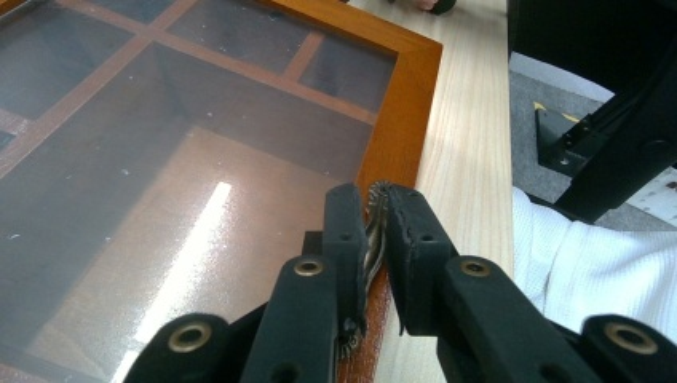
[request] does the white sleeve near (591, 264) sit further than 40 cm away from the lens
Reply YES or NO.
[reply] NO
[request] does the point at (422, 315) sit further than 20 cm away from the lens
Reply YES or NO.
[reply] NO
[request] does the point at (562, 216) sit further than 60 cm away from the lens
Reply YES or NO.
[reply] NO
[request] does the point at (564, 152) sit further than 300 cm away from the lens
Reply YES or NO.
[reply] NO
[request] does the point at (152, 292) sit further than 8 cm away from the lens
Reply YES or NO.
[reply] YES
